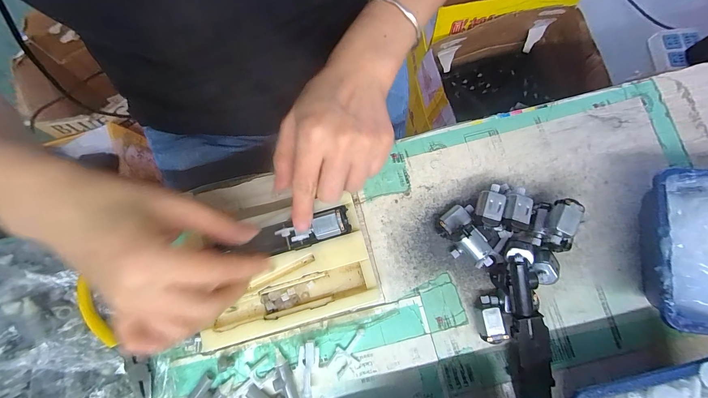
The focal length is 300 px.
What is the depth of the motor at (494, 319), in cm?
23.4
